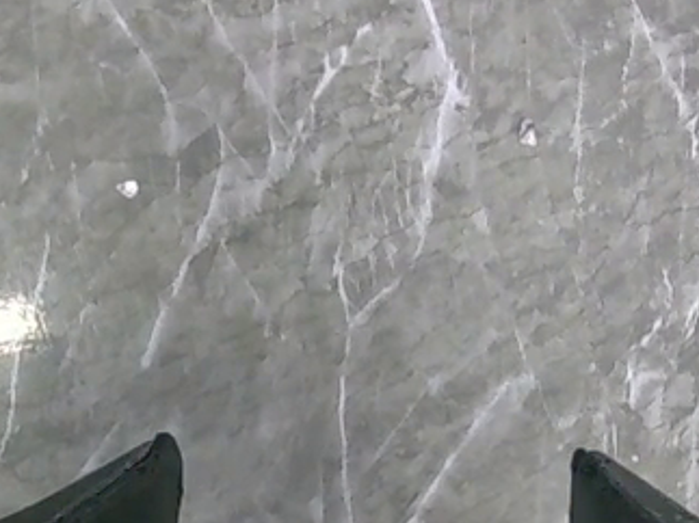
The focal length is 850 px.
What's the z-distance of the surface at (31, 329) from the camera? 0.308 m
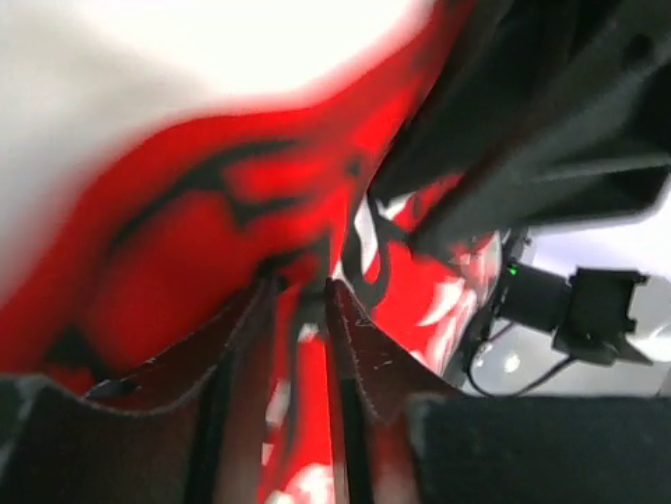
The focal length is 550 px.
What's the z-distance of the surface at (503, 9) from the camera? 0.153 m
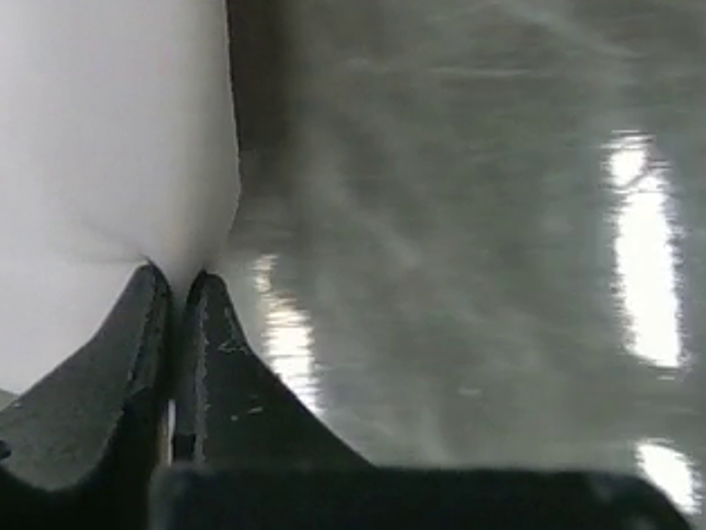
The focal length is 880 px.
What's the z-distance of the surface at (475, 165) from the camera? 0.239 m
